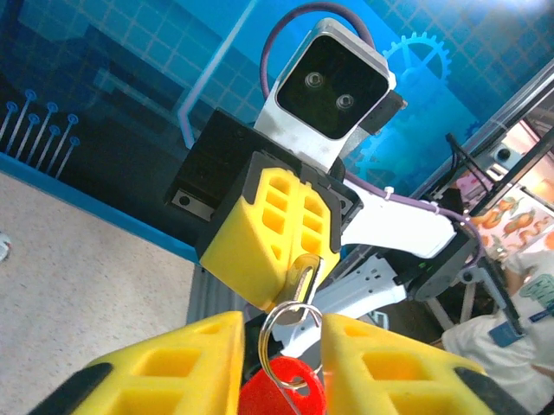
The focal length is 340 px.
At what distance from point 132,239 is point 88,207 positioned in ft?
0.358

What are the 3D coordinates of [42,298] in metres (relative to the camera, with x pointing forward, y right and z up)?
(0.471, -0.331, -0.130)

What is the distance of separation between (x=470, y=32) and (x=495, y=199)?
304mm

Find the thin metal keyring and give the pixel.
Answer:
(288, 339)

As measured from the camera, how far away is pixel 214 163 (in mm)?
178

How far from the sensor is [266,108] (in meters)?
0.173

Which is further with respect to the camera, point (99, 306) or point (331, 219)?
point (99, 306)

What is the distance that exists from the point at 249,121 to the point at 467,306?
3348 mm

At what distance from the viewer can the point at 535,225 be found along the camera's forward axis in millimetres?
3648

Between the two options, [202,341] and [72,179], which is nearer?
[202,341]

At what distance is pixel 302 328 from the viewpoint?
478mm

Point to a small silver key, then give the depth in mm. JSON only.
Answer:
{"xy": [304, 277], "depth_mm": 113}

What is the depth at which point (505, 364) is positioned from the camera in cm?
102.4

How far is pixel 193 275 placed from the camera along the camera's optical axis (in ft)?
2.320

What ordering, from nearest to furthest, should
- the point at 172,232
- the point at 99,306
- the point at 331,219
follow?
the point at 331,219, the point at 99,306, the point at 172,232

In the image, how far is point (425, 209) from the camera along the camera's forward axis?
41.7 centimetres

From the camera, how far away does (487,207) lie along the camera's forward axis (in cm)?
58.8

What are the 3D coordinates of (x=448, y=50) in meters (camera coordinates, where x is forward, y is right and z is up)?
(0.614, 0.316, 0.288)

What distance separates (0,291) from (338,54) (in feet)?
1.726
